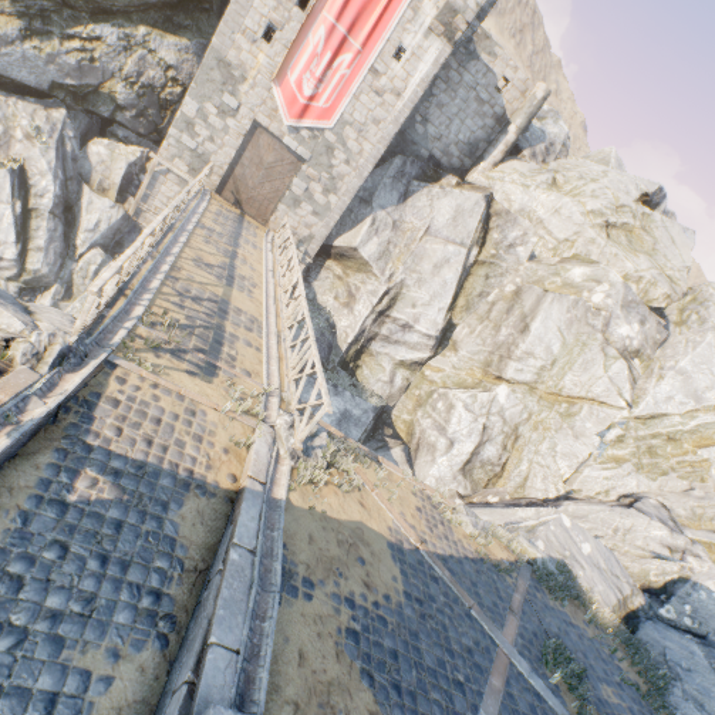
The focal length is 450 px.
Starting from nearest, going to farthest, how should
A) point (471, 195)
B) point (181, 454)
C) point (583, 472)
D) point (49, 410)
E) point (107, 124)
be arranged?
point (49, 410)
point (181, 454)
point (583, 472)
point (107, 124)
point (471, 195)

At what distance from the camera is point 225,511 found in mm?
7004

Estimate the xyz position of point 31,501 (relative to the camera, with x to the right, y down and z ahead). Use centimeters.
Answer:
(-401, 177, 532)

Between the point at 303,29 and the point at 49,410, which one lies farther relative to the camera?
the point at 303,29

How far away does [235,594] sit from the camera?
535 centimetres

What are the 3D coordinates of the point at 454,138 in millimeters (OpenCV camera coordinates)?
(5477, -12474, 27216)

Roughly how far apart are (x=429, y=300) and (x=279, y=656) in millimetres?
22242

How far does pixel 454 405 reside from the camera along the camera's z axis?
75.5ft

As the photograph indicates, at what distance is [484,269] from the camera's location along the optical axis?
26834 millimetres

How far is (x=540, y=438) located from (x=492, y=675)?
609 inches

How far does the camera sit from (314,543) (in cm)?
723

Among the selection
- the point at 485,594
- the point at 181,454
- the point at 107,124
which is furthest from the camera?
the point at 107,124

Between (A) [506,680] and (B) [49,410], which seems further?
(A) [506,680]

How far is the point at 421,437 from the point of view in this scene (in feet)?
76.5

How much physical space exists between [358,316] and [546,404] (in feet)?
34.9

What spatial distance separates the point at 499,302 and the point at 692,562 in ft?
49.2

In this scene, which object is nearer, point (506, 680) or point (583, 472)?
point (506, 680)

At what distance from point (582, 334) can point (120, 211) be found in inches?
923

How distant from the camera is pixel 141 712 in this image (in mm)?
4561

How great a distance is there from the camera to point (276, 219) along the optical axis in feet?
80.5

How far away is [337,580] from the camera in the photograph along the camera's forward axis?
6.88m

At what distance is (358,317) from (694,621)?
731 inches

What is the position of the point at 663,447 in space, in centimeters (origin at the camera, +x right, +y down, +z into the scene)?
(1332, 397, 2029)
